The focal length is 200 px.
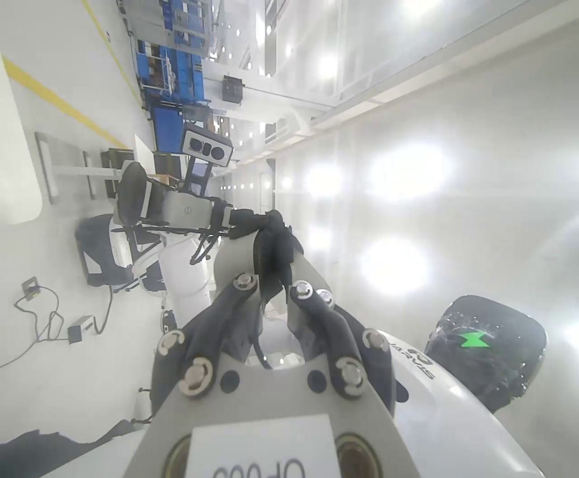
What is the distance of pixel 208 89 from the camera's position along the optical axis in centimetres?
485.1

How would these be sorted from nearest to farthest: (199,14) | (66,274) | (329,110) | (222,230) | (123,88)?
(222,230) → (66,274) → (123,88) → (199,14) → (329,110)

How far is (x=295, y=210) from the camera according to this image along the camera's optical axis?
6497mm

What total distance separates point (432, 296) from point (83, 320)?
17.495ft

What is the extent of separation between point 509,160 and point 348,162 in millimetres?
2797

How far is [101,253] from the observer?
1.827 meters

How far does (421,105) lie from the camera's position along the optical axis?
12.305 feet

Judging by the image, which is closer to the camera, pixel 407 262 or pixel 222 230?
pixel 222 230

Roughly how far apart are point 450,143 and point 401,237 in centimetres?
184.9

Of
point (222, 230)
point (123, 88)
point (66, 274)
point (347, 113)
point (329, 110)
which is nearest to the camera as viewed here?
point (222, 230)

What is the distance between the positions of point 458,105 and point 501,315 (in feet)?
14.625

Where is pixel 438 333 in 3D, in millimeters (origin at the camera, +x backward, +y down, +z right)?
(-455, 217, 361)

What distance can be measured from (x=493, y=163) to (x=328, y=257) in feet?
11.896

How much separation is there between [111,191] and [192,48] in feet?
12.072

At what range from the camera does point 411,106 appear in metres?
3.879

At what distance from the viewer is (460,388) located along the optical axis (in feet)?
0.897

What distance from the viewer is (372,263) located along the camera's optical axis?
470.2 centimetres

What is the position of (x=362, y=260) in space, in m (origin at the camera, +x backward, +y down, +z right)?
(-4.852, 0.550, 2.027)

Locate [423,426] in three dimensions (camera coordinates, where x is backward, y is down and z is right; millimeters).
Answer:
(-230, 215, 166)

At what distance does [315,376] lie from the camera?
64 millimetres

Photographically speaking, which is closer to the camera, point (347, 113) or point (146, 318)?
point (146, 318)

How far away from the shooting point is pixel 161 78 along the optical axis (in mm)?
4315

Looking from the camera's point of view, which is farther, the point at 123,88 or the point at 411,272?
the point at 411,272
